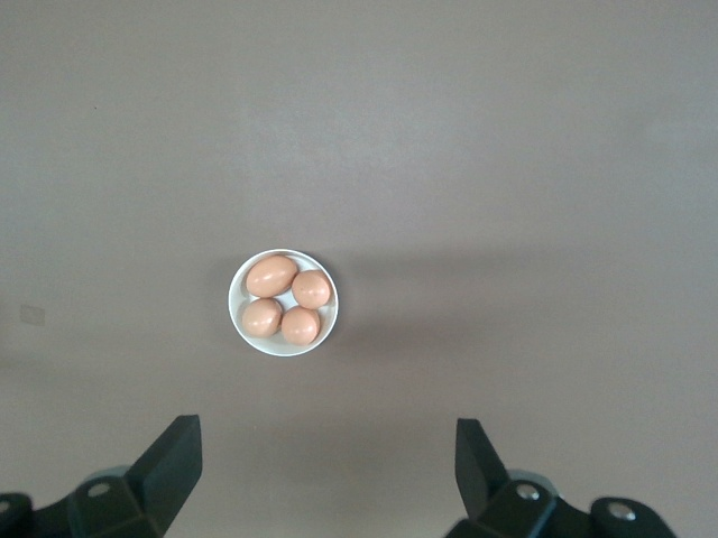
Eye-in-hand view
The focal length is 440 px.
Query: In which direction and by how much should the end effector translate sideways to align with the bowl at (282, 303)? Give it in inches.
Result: 3.0 inches to the left, more or less.
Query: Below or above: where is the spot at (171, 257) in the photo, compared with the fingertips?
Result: In the photo, the spot at (171, 257) is above the fingertips.
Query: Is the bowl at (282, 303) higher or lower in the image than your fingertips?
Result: In the image, the bowl at (282, 303) appears higher than the fingertips.
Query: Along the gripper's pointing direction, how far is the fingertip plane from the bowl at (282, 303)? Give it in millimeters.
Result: Roughly 336 millimeters.
